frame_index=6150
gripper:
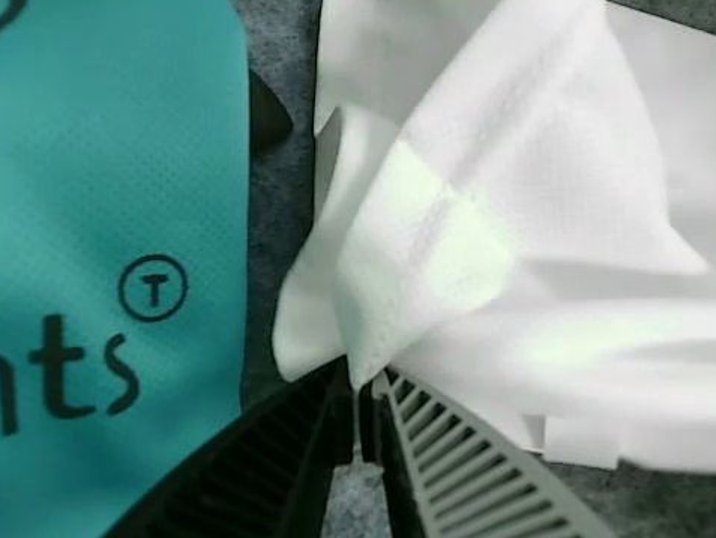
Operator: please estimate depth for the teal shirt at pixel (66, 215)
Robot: 107 millimetres
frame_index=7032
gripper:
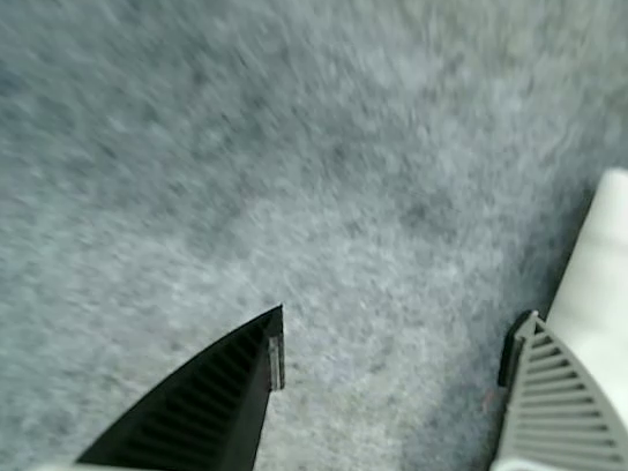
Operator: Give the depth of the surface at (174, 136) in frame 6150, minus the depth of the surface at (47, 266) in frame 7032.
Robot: -22 millimetres
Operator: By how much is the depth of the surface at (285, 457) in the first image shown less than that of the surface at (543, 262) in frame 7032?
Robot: 39 millimetres
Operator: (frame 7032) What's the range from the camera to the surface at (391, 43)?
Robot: 127 millimetres
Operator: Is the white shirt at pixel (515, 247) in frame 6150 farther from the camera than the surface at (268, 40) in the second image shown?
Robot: yes
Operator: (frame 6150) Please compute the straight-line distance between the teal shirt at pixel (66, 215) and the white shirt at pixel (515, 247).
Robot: 91 millimetres
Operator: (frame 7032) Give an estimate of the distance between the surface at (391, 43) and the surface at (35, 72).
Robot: 85 millimetres
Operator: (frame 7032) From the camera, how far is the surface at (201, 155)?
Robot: 133 millimetres
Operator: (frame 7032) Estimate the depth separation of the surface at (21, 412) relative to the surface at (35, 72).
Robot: 27 millimetres
